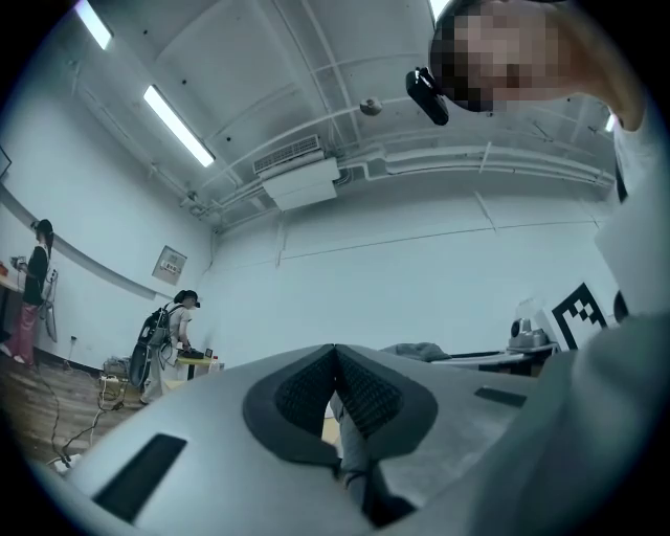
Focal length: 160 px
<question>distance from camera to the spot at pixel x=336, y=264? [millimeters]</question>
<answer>Approximately 1746 mm</answer>
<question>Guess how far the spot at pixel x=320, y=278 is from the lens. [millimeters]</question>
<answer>Approximately 1727 mm</answer>
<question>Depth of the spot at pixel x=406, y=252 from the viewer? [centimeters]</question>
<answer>Approximately 153.6 cm</answer>
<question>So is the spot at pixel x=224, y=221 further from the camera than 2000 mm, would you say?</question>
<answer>Yes</answer>
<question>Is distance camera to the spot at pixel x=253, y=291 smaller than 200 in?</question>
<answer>Yes</answer>
